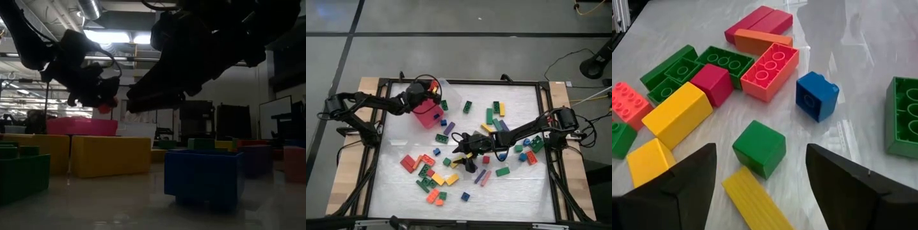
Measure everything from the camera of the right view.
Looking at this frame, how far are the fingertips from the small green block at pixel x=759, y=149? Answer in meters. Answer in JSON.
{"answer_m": 0.051}

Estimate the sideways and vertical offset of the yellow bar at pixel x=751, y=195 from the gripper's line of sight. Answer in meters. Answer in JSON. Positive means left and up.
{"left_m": 0.003, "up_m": -0.054}

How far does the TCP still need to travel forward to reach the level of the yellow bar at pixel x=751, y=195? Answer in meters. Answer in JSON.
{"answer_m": 0.031}

